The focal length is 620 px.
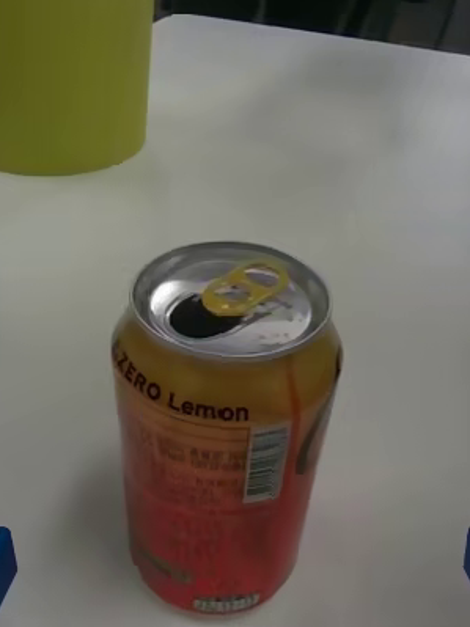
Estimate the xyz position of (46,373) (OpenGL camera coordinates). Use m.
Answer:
(-0.101, -0.032, -0.330)

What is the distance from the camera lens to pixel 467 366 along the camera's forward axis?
1.159ft

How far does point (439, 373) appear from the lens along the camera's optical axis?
34.8cm

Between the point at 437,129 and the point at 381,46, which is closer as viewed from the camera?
the point at 437,129

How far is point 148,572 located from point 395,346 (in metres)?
0.21

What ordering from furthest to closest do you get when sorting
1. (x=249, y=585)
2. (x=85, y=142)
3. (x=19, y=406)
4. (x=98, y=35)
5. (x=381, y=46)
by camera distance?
1. (x=381, y=46)
2. (x=85, y=142)
3. (x=98, y=35)
4. (x=19, y=406)
5. (x=249, y=585)

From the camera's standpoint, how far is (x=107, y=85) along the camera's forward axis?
1.648 feet

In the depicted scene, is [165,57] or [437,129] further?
[165,57]

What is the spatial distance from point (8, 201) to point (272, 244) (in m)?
0.21

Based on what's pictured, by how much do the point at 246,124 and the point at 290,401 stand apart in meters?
0.53

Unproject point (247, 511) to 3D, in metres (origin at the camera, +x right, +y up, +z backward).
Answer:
(0.004, -0.060, -0.182)

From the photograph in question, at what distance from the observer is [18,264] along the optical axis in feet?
1.35

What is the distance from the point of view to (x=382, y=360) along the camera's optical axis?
1.163 ft

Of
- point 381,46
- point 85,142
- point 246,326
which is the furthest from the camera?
point 381,46

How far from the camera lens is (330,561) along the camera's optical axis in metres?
0.25

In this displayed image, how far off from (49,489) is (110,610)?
0.216ft

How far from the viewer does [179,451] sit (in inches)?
6.54

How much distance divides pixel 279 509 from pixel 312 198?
0.37m

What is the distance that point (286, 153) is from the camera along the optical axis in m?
0.59

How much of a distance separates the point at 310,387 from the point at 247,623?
115 millimetres

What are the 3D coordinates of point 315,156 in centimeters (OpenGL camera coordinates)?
(7.5, 14.5, -59.0)

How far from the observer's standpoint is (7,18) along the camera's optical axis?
44.0cm

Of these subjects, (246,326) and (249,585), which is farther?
(249,585)
